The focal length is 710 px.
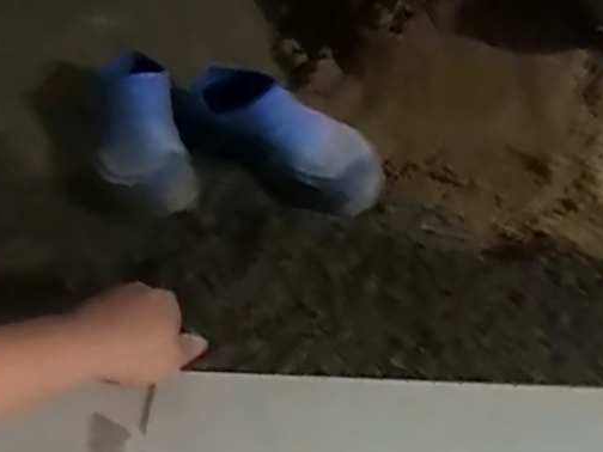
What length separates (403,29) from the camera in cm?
90.7

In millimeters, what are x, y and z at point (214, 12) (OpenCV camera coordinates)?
(-189, -464, 1533)

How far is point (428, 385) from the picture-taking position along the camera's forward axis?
0.58m

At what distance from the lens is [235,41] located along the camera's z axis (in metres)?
1.59

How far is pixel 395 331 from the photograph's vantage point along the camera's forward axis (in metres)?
0.63

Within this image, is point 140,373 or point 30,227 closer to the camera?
point 140,373

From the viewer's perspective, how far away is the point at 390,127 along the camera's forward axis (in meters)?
0.90

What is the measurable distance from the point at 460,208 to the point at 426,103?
14.0cm

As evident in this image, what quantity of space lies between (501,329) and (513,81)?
334 mm

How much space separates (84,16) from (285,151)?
0.74 metres

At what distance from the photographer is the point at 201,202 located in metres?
0.78

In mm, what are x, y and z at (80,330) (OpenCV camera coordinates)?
(-145, 69, 462)

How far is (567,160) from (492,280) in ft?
0.76

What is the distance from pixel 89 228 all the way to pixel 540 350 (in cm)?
46.3

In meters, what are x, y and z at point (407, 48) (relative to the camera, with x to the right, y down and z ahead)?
(0.135, -0.227, 0.904)

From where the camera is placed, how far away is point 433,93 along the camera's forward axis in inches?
34.59

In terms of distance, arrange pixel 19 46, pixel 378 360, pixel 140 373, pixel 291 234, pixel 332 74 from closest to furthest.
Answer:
pixel 140 373, pixel 378 360, pixel 291 234, pixel 332 74, pixel 19 46

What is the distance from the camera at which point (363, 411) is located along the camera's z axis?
1.859ft

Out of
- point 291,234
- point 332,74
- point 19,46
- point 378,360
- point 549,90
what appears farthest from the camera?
point 19,46

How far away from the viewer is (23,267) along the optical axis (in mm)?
736

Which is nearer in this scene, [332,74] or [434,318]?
[434,318]

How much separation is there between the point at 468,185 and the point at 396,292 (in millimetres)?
235

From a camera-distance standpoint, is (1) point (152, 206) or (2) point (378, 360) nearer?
(2) point (378, 360)
